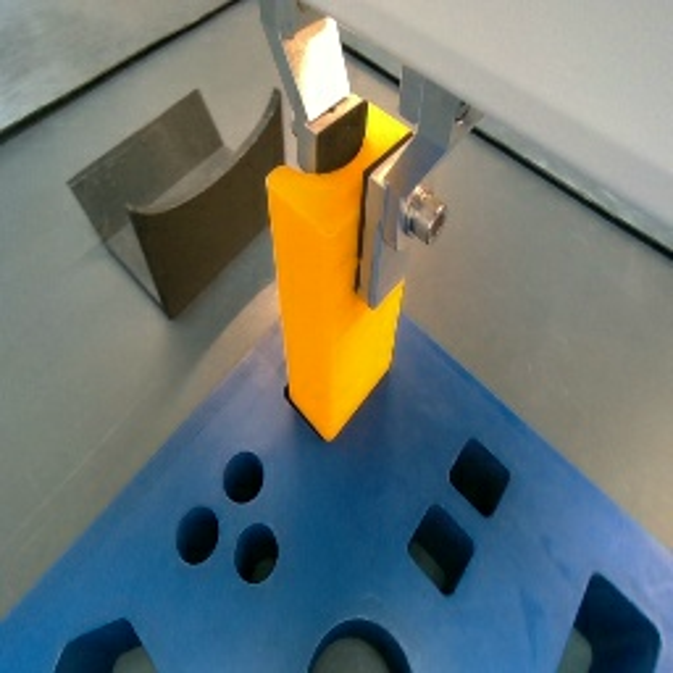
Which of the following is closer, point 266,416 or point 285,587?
point 285,587

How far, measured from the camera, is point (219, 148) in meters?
0.352

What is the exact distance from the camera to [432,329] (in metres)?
0.287

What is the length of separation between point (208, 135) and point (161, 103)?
8.6 cm

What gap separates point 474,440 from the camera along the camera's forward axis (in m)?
0.200

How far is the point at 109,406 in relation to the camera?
10.08 inches

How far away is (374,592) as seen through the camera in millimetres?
168

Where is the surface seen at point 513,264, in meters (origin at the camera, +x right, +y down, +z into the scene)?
(0.142, -0.043, 0.315)

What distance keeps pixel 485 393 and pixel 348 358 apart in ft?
0.272

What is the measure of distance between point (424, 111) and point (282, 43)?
0.044 metres

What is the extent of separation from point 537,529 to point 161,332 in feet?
0.785

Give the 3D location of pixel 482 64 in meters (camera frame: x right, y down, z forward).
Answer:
(0.025, -0.034, 0.067)

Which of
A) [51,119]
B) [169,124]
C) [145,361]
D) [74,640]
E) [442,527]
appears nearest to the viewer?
[74,640]

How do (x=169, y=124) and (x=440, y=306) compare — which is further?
(x=169, y=124)

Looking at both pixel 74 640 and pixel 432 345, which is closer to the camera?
pixel 74 640

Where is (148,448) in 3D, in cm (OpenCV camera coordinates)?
(-10.8, 4.9, 24.5)

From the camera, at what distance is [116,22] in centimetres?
40.3

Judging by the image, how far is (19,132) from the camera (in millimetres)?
368

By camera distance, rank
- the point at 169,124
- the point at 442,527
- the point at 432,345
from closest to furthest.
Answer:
the point at 442,527 < the point at 432,345 < the point at 169,124

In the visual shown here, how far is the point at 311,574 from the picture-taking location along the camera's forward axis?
0.171 m

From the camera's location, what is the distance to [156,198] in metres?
0.324

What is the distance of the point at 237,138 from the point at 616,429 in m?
0.340

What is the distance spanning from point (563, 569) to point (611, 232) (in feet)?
0.811
